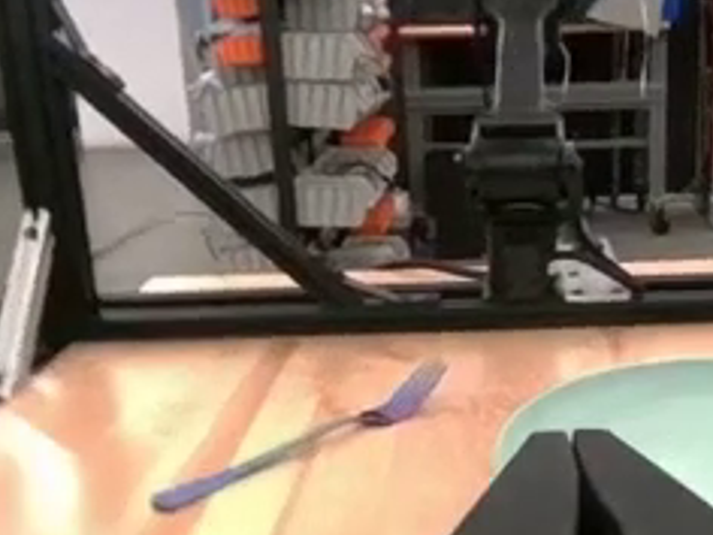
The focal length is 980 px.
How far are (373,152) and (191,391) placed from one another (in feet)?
9.467

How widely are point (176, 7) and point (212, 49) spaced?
2133 mm

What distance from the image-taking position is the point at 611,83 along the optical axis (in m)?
4.442

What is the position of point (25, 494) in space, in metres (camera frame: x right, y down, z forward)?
(-0.180, 0.125, 0.554)

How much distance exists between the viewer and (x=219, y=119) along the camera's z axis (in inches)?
129.78

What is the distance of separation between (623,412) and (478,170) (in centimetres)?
25.2

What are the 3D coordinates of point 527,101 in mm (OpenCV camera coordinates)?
(131, -126, 736)

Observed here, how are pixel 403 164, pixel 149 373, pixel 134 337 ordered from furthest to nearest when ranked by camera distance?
pixel 403 164, pixel 134 337, pixel 149 373

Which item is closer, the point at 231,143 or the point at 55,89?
the point at 55,89

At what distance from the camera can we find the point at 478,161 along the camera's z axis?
725 mm

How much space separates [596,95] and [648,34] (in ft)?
1.175

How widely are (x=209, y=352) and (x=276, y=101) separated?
2.482 meters

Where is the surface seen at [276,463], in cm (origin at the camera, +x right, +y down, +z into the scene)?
(-4.4, 11.3, 56.2)

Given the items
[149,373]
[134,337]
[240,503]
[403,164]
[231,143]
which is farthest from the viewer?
[403,164]

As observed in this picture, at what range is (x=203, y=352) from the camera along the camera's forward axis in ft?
2.542

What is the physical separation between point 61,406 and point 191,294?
192 mm

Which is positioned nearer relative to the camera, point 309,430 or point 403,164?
point 309,430

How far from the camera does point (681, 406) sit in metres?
0.544

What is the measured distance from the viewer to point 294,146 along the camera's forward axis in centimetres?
334.5

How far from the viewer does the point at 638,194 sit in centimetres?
453.7

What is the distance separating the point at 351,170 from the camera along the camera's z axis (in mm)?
3509

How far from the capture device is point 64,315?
0.811 metres

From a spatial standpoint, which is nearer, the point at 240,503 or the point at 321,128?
the point at 240,503
